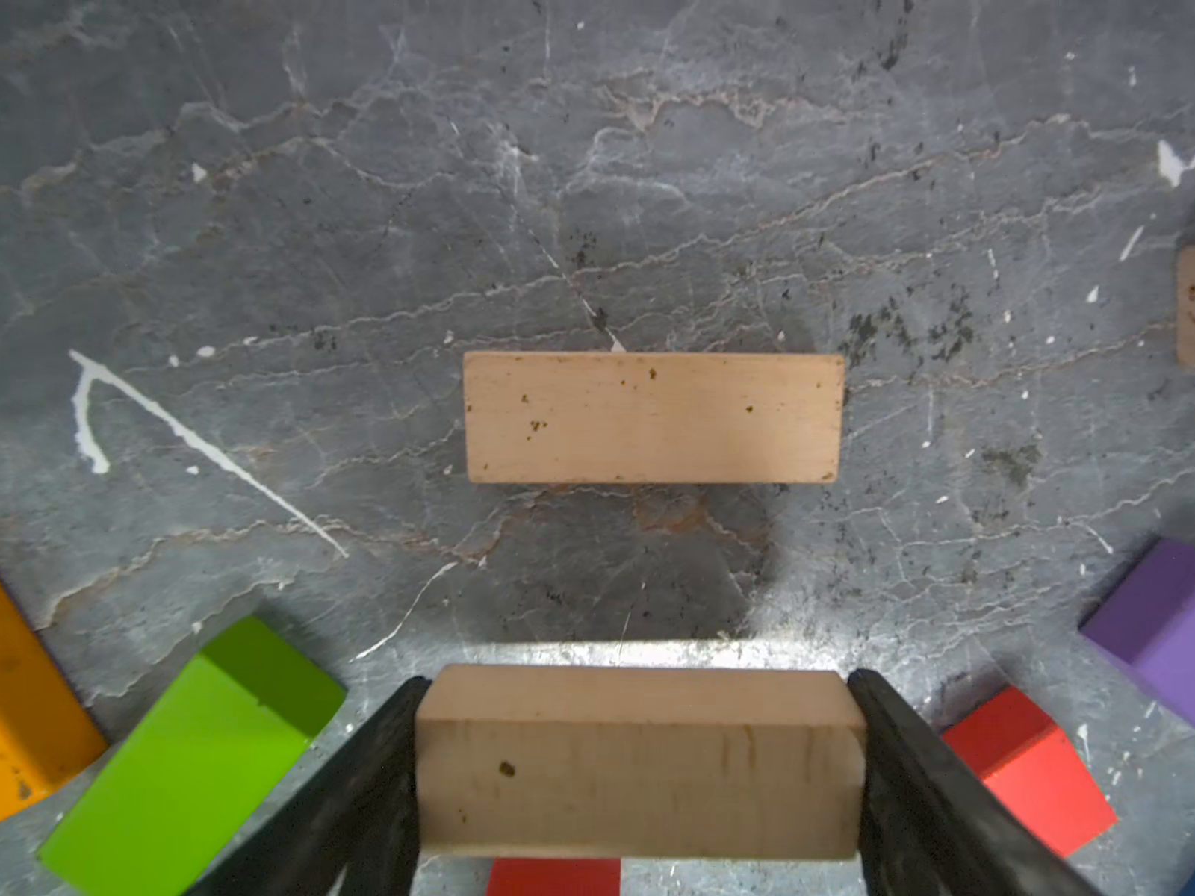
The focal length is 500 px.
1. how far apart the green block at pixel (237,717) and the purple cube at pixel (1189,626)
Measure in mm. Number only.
203
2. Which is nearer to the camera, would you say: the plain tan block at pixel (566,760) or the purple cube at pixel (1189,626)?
plain tan block
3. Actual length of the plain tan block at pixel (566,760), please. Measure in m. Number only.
0.07
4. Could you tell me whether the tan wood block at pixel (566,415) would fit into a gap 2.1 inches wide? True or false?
True.
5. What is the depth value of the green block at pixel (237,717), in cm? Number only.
10
